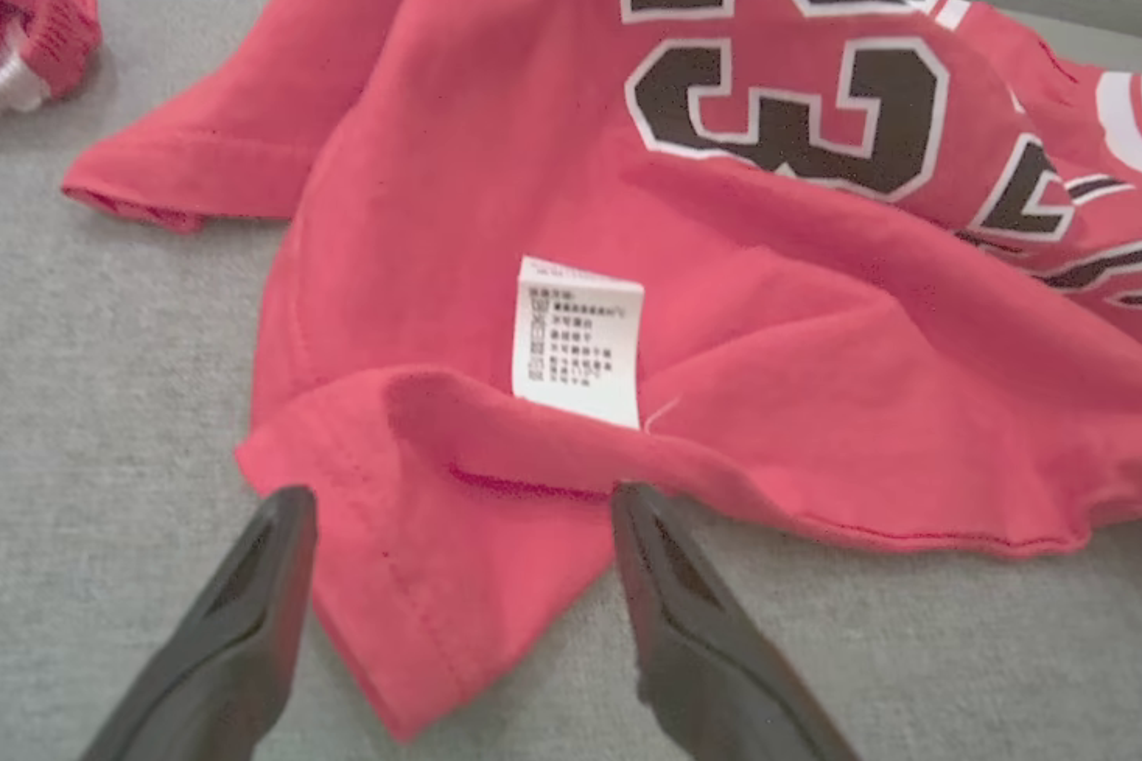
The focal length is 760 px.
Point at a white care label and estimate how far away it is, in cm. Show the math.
Location: (576, 305)
Opposite edges: (515, 337), (635, 346)
Size in pixels = sqrt((635 - 515)^2 + (346 - 337)^2) = 120 px
Actual size: about 2.5 cm
Distance = focal length * actual size / size in pixels = 760 * 2.5 / 120 = 15.8 cm
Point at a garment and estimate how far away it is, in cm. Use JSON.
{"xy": [1004, 336], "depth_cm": 17.6}
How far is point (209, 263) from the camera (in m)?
0.18
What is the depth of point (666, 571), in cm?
8.8
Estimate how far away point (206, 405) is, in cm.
15.9
